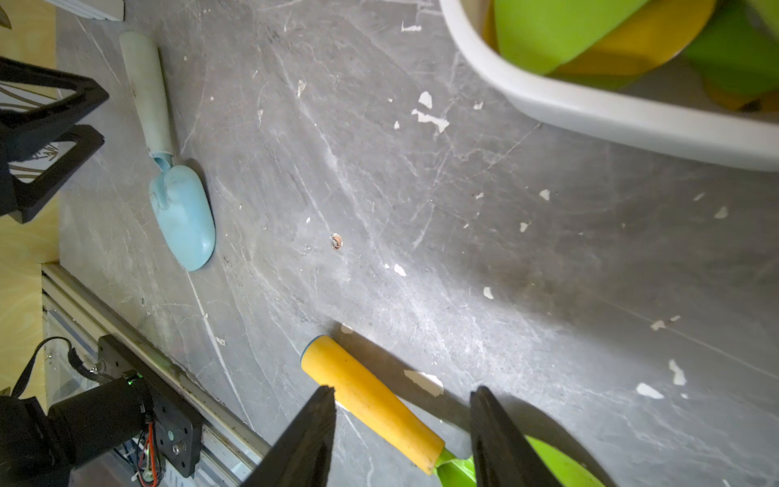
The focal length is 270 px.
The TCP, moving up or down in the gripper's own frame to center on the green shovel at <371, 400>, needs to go 0.060 m down.
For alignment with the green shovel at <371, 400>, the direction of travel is left.
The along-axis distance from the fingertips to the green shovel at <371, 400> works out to 0.043 m.
